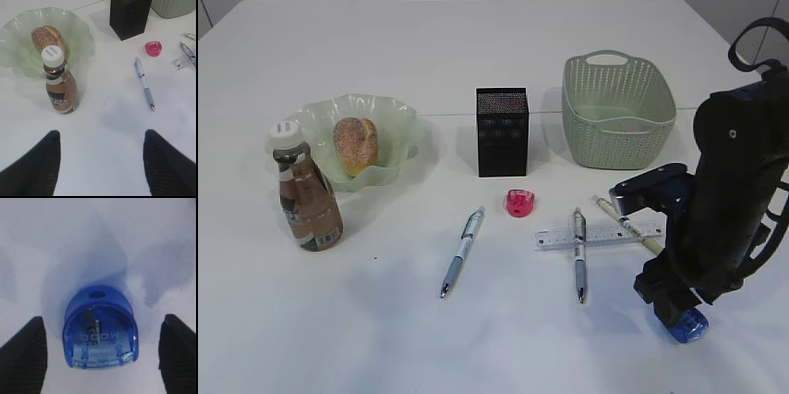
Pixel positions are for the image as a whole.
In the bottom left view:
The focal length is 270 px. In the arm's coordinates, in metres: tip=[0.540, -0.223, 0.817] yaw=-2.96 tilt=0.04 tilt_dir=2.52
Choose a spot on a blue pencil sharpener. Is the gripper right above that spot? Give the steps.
Blue pencil sharpener: pixel (100, 329)
Where the gripper would land: (101, 318)
Offset right in the picture ≈ 0.000 m
Offset up in the picture ≈ -0.006 m
Picture right, in the arm's axes = (cos(yaw), sin(yaw)) = (cos(-2.96), sin(-2.96)) = (-0.984, -0.181)
Picture up, in the arm's axes = (-sin(yaw), cos(yaw)) = (0.181, -0.984)
Move = offset right * picture right + offset up * picture up = 0.000 * (-0.984, -0.181) + (-0.006) * (0.181, -0.984) = (-0.001, 0.006) m
Target = tip + move = (0.540, -0.223) + (-0.001, 0.006) = (0.539, -0.217) m
Distance to move = sqrt((-0.001)^2 + 0.006^2) = 0.006 m
Lined up (within 0.02 m)? 0.006 < 0.02, so yes
